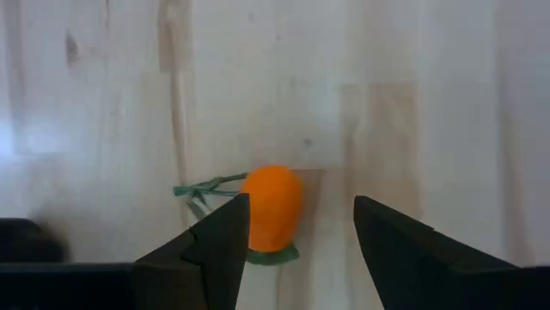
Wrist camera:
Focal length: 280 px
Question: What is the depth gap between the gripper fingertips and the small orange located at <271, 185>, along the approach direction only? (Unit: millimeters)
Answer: Estimated 29 mm.

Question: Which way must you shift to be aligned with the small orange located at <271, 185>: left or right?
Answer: Pretty sure it's left.

